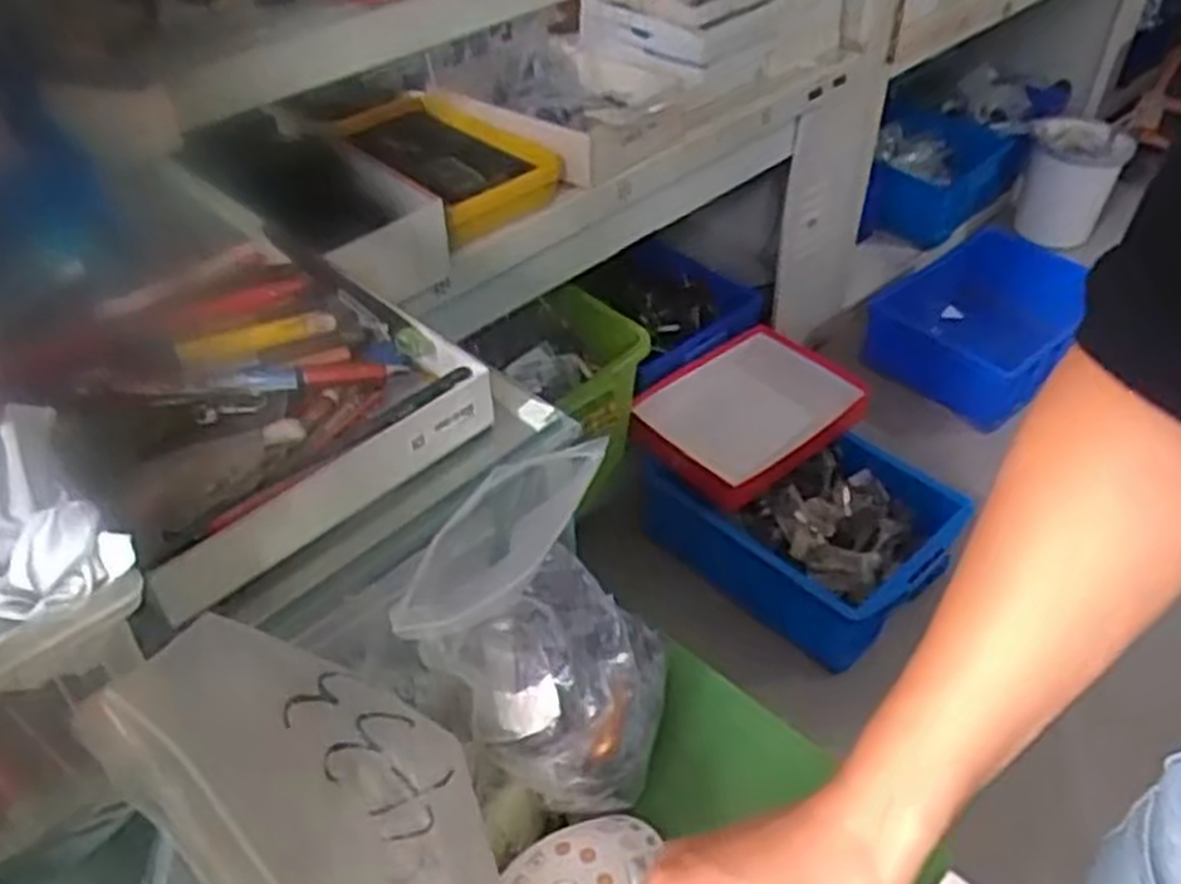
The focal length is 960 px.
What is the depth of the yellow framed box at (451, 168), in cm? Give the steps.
Edge pixels: (332, 125), (563, 173)
True size ≈ 29.6 cm
Apparent size = √((563 − 332)² + (173 − 125)²) = 236 px
Depth = focal length × true size / apparent size = 960 × 29.6 / 236 = 120.4 cm
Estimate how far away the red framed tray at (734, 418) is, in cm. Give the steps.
Edge pixels: (674, 472), (830, 360)
True size ≈ 30.5 cm
Apparent size = √((830 − 674)² + (472 − 360)²) = 192 px
Depth = focal length × true size / apparent size = 960 × 30.5 / 192 = 152.5 cm
